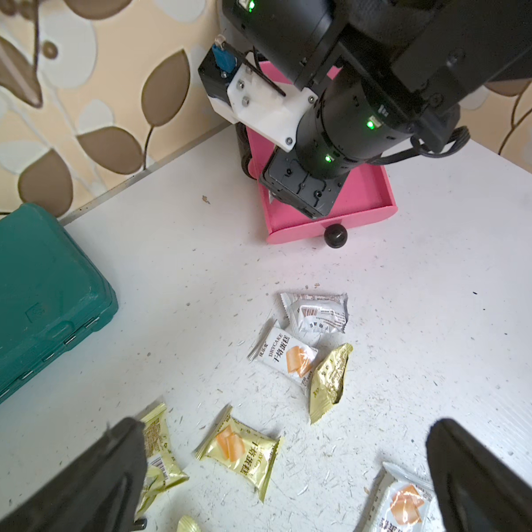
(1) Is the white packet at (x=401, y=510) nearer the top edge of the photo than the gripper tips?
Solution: No
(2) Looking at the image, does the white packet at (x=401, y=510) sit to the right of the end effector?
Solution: Yes
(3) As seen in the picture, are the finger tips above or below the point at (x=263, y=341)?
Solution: Below
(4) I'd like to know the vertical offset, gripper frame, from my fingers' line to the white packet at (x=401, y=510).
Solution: Down by 238 millimeters
